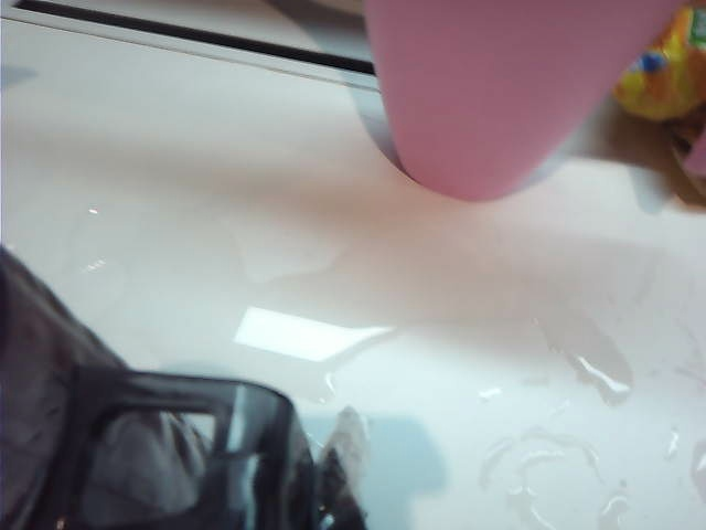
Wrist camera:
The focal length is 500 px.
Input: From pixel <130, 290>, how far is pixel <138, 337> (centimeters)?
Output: 3.0
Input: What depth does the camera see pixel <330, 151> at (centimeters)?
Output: 33.0
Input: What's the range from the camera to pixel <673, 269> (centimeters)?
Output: 27.7
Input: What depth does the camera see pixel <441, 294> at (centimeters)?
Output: 26.9
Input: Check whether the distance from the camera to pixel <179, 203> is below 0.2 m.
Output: no
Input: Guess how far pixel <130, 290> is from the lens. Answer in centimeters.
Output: 27.1
